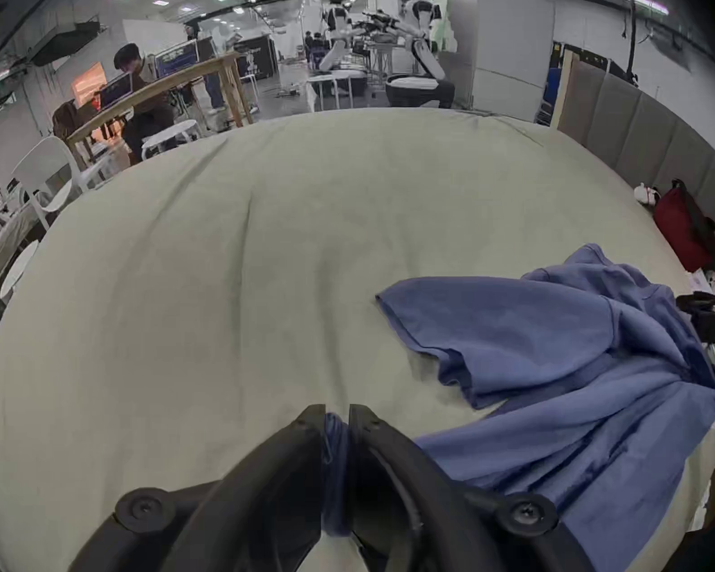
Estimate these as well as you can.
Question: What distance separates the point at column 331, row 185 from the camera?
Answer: 34.5 cm

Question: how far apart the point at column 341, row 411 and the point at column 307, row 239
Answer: 18.2 cm

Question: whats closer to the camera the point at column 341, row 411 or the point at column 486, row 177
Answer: the point at column 341, row 411

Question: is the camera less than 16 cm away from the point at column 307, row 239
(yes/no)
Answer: no

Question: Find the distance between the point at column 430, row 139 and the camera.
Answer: 47.4 cm

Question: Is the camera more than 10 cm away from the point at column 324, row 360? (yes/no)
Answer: yes

